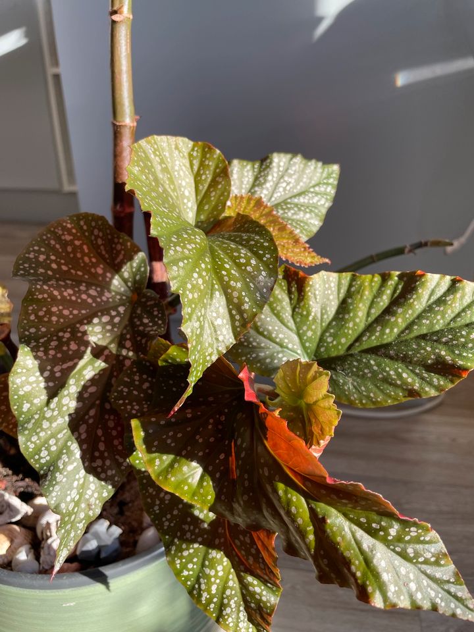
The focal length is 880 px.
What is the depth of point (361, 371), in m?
0.43
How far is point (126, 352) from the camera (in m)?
0.42
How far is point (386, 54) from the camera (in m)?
0.55
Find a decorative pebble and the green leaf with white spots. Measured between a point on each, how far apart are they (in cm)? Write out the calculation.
Decorative pebble: at (99, 542), depth ≈ 45.6 cm
Green leaf with white spots: at (78, 361), depth ≈ 41.8 cm
Offset across the image ≈ 9.6 cm
Depth offset = 45.6 - 41.8 = 3.8 cm
Distance = sqrt(offset across the image^2 + depth offset^2) = sqrt(9.6^2 + 3.8^2) = 10.3 cm
